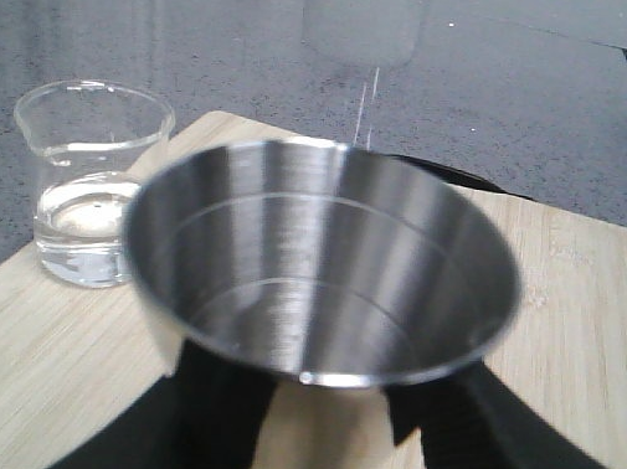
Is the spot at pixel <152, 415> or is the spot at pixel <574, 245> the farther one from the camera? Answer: The spot at pixel <574, 245>.
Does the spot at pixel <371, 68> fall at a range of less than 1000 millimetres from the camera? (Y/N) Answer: Y
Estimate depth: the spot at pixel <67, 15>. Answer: It's about 505 millimetres away.
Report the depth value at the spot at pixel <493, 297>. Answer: Looks like 77 millimetres.
